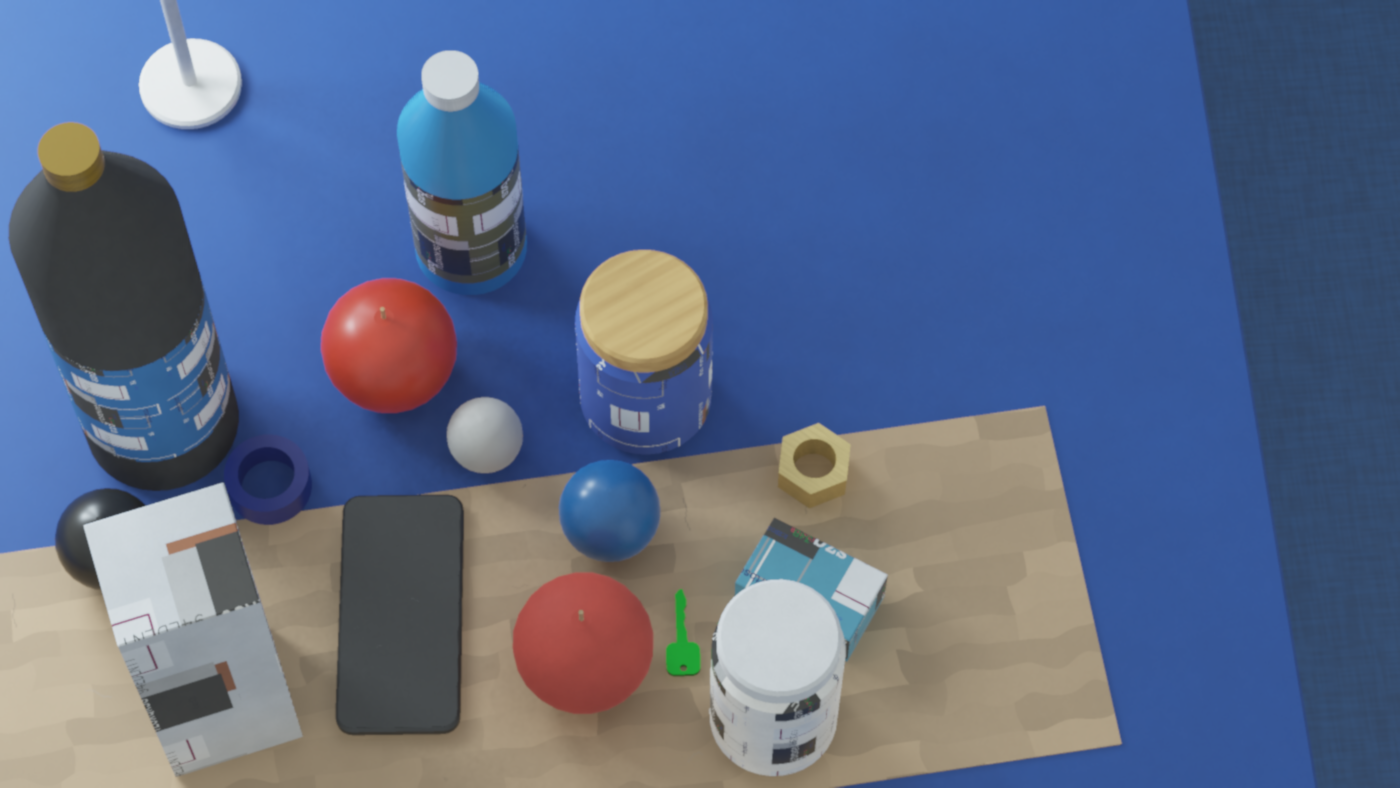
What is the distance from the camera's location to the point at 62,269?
158.7 cm

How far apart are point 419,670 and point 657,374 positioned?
0.690 ft

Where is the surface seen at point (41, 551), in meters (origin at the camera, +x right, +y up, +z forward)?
(-0.370, -0.089, 1.789)

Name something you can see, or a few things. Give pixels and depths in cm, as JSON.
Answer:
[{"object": "nut", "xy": [818, 445], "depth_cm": 180.7}]

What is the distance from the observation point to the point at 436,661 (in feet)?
5.75

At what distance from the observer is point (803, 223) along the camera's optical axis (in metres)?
1.88

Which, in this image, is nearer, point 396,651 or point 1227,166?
point 396,651

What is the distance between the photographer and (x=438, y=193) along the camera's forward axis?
175.6 centimetres

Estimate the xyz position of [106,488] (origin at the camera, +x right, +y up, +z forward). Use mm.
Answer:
(-328, -52, 1759)

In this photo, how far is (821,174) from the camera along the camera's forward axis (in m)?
1.90

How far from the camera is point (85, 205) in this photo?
1.56m

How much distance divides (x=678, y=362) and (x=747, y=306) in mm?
145

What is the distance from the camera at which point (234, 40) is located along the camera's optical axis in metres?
1.94

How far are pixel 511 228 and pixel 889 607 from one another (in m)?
0.30

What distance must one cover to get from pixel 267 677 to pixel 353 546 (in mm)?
148

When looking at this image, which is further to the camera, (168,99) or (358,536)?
(168,99)

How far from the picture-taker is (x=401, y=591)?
1.77 metres

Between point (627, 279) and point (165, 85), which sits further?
point (165, 85)
